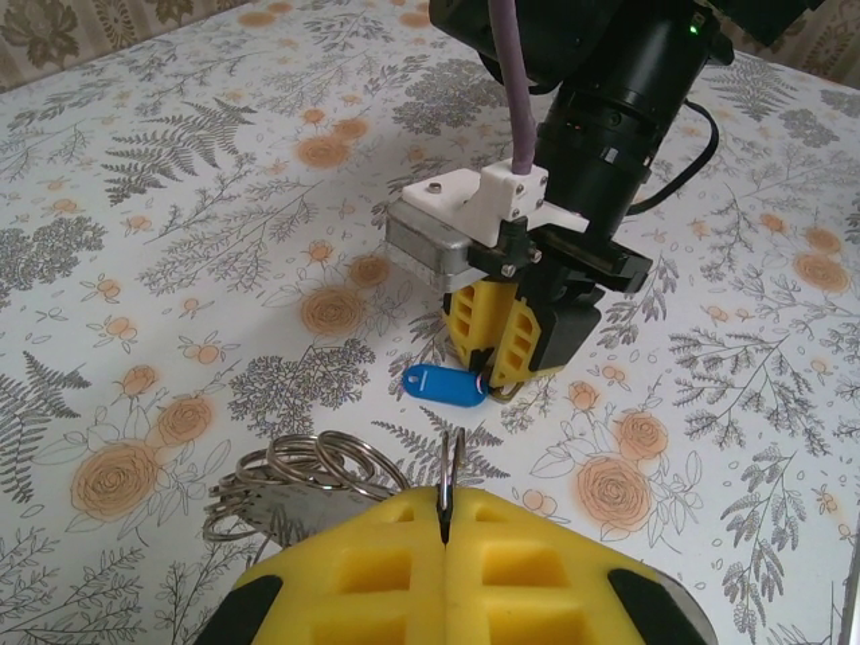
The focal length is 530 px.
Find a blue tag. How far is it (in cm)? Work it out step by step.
Position in the image: (437, 383)
Edge pixels: (404, 377), (487, 393)
Apparent size = sqrt((487 - 404)^2 + (393 - 377)^2) = 85 px
Actual size ≈ 4.8 cm
Depth = focal length * actual size / apparent size = 530 * 4.8 / 85 = 29.9 cm
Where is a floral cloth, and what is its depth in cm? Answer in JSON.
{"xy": [204, 303], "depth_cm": 33.1}
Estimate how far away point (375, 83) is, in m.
0.514
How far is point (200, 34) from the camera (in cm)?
55.4
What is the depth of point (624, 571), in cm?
6.4
